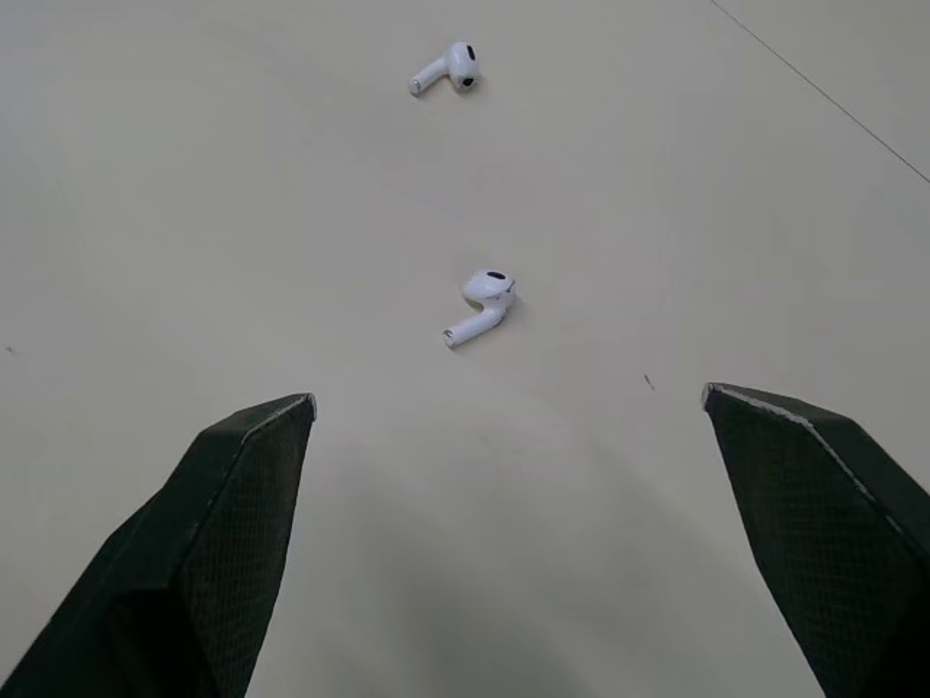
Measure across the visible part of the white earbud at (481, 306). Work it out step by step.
Actual span ≈ 2.9 cm
Endpoints: (456, 346), (502, 273)
Apparent span = sqrt((502 - 456)^2 + (346 - 273)^2) = 86 px
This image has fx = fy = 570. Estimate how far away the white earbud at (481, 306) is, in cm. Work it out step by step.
Distance from the camera = focal length * actual span / apparent span = 570 * 2.9 / 86 = 19.2 cm
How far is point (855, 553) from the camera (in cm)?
6.4
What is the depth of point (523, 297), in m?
0.208
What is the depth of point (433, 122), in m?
0.233
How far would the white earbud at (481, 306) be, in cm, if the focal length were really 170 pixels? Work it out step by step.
Distance from the camera = focal length * actual span / apparent span = 170 * 2.9 / 86 = 5.7 cm
